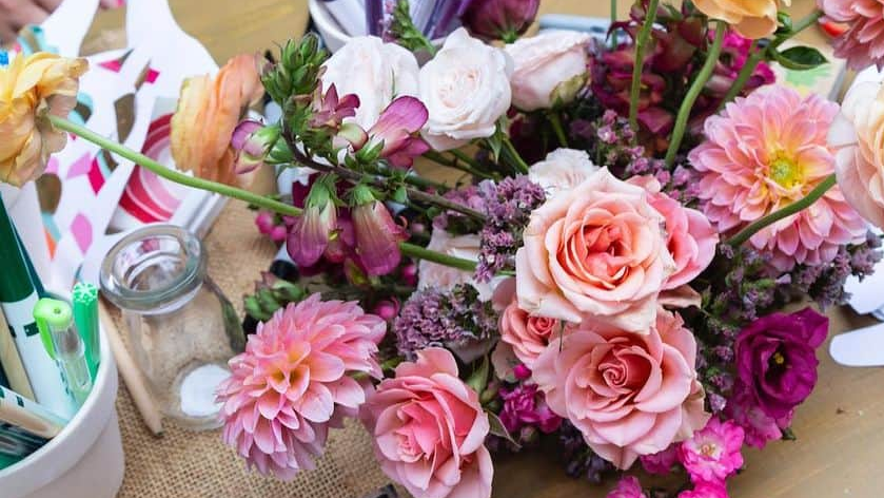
Input: how wide would u say the glass jar at [174, 320] is
Roughly is fine.
Output: approximately 0.04 m
Input: If you measured the glass jar at [174, 320] with a tape, what would you get along its longest side? Roughly is fine.
Output: approximately 0.08 m
Input: Tell me the distance between the glass jar at [174, 320] and the wooden stick at [131, 374]. Roughly is fine.
Output: approximately 0.03 m
Input: Depth reading at the wooden stick at [131, 374]? Roughly is fine.
Output: approximately 0.56 m
